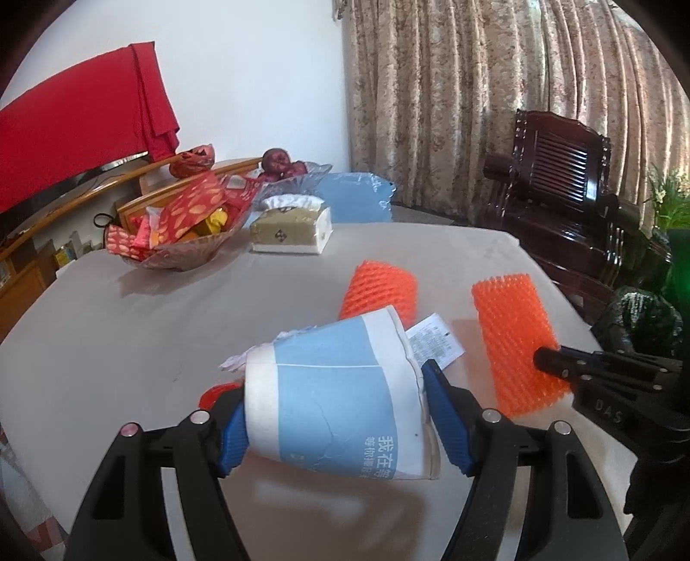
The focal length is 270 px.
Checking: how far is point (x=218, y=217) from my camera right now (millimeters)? The camera is separated from point (x=218, y=217) by 406 mm.
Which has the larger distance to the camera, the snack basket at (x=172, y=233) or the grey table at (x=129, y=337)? Of the two, the snack basket at (x=172, y=233) and the grey table at (x=129, y=337), the farther is the snack basket.
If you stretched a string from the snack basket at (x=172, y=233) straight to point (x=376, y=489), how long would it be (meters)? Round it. The distance from the snack basket at (x=172, y=233) to point (x=376, y=489) is 0.40 m.
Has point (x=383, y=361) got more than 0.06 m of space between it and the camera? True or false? True.
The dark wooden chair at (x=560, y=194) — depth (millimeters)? In camera coordinates, the dark wooden chair at (x=560, y=194) has a depth of 1142 mm.
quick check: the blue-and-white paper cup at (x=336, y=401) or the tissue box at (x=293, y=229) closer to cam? Comparing the blue-and-white paper cup at (x=336, y=401) and the tissue box at (x=293, y=229), the smaller distance from the camera belongs to the blue-and-white paper cup.
